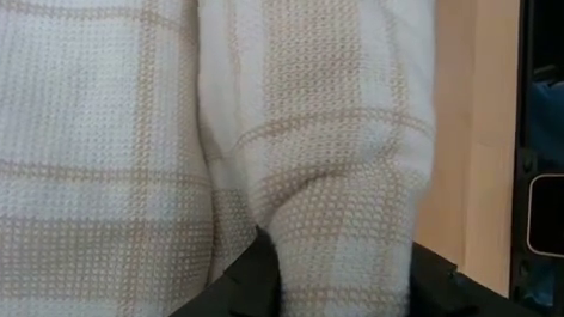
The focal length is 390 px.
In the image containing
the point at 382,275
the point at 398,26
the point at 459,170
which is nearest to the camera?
the point at 382,275

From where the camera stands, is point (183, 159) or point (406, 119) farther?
point (183, 159)

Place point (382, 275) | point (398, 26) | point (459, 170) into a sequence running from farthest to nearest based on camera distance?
point (459, 170) → point (398, 26) → point (382, 275)

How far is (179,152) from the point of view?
10.8 centimetres

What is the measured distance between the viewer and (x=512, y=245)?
0.21 meters

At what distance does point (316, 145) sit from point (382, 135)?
14 mm

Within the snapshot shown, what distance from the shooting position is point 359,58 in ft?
0.28

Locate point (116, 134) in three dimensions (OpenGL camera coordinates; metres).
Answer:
(-0.043, 0.006, -0.101)

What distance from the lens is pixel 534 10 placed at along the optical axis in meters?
0.24

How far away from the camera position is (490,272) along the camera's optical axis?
201mm

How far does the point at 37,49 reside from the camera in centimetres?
9.7

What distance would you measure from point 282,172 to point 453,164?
0.14 m

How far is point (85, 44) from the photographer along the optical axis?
4.02 inches

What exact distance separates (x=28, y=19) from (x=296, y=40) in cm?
6.7

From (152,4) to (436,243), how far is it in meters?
0.15

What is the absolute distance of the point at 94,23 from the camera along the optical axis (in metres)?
0.10

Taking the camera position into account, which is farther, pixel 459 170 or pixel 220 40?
pixel 459 170

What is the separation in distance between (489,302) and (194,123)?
8.5 cm

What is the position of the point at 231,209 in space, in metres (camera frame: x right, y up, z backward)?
(-0.014, -0.015, -0.110)

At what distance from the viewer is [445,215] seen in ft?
0.60

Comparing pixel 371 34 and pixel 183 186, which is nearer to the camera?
pixel 371 34

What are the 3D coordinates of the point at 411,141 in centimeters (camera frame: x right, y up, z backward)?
(2.8, 0.4, -8.3)
